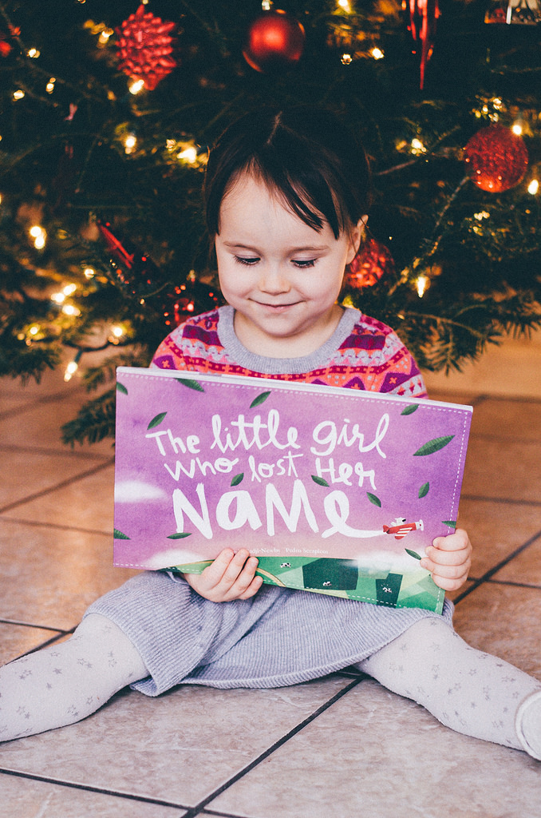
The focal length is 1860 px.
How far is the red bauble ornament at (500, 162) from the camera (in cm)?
169.1
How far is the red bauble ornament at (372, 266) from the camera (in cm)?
176.3
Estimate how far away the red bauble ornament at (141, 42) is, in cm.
169.7
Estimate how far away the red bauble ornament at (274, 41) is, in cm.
166.5
